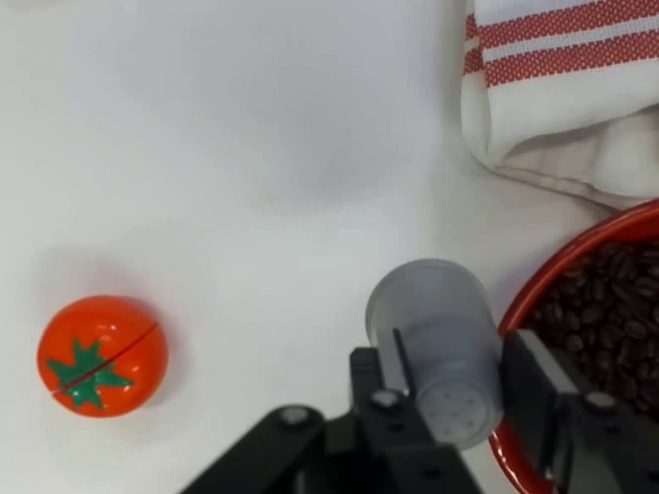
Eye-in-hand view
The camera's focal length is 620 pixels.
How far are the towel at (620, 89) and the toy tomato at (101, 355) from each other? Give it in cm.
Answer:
approximately 24 cm
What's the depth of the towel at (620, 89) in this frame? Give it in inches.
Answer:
approximately 9 in
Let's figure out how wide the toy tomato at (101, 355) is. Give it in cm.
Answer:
approximately 6 cm
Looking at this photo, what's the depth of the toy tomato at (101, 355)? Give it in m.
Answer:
approximately 0.28 m
